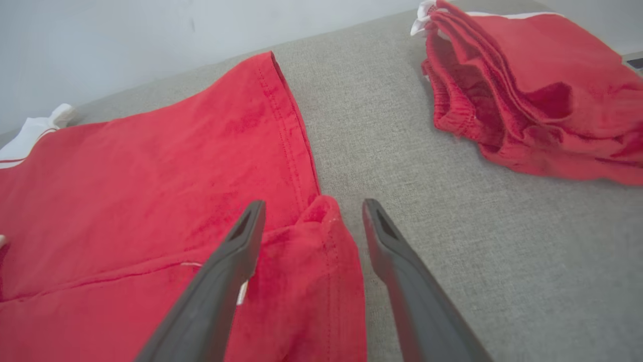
How far from the camera would you say the point at (571, 299) is? I need it in m. Leave out the unit.

0.12

What's the depth to the point at (101, 195)? I need it in m. Leave out the unit.

0.20

what is distance of the point at (541, 346) to the camera
I need it in m. Leave out the unit.

0.12

Please compare the point at (369, 111) and the point at (492, 300) and say which is nearer to the camera.

point at (492, 300)

need distance the point at (492, 300) to the point at (571, 299)
I need it in m. Leave out the unit.

0.04

